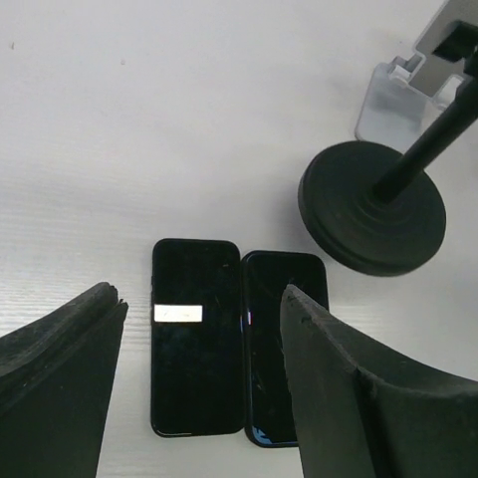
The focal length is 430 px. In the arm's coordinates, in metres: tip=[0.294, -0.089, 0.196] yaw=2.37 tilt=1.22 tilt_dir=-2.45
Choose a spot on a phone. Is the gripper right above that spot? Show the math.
Phone: pixel (196, 323)
Spot straight below the gripper: (138, 341)
Error right in the picture ≈ 0.043 m
Error up in the picture ≈ 0.015 m
Picture right, in the arm's axes = (cos(yaw), sin(yaw)) = (cos(2.37), sin(2.37)) = (-0.717, 0.697)
Picture up, in the arm's axes = (-sin(yaw), cos(yaw)) = (-0.697, -0.717)
Move = error right × picture right + error up × picture up = 0.043 × (-0.717, 0.697) + 0.015 × (-0.697, -0.717) = (-0.041, 0.019) m
Goal = tip + move = (0.294, -0.089) + (-0.041, 0.019) = (0.253, -0.070) m
Length of the move = √((-0.041)² + 0.019²) = 0.045 m
Lined up (within 0.02 m)? 0.045 ≥ 0.02, so no
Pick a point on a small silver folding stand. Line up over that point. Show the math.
Small silver folding stand: pixel (407, 84)
Spot straight below the gripper: (138, 341)
Error right in the picture ≈ 0.235 m
Error up in the picture ≈ 0.246 m
Picture right, in the arm's axes = (cos(yaw), sin(yaw)) = (cos(2.37), sin(2.37)) = (-0.717, 0.697)
Picture up, in the arm's axes = (-sin(yaw), cos(yaw)) = (-0.697, -0.717)
Move = error right × picture right + error up × picture up = 0.235 × (-0.717, 0.697) + 0.246 × (-0.697, -0.717) = (-0.340, -0.013) m
Goal = tip + move = (0.294, -0.089) + (-0.340, -0.013) = (-0.046, -0.102) m
Length of the move = √((-0.340)² + (-0.013)²) = 0.340 m
Lined up before moving (within 0.02 m)? 0.340 ≥ 0.02, so no
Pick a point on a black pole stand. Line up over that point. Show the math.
Black pole stand: pixel (369, 198)
Spot straight below the gripper: (138, 341)
Error right in the picture ≈ 0.158 m
Error up in the picture ≈ 0.104 m
Picture right, in the arm's axes = (cos(yaw), sin(yaw)) = (cos(2.37), sin(2.37)) = (-0.717, 0.697)
Picture up, in the arm's axes = (-sin(yaw), cos(yaw)) = (-0.697, -0.717)
Move = error right × picture right + error up × picture up = 0.158 × (-0.717, 0.697) + 0.104 × (-0.697, -0.717) = (-0.186, 0.036) m
Goal = tip + move = (0.294, -0.089) + (-0.186, 0.036) = (0.108, -0.053) m
Length of the move = √((-0.186)² + 0.036²) = 0.189 m
Lined up before moving (within 0.02 m)? 0.189 ≥ 0.02, so no
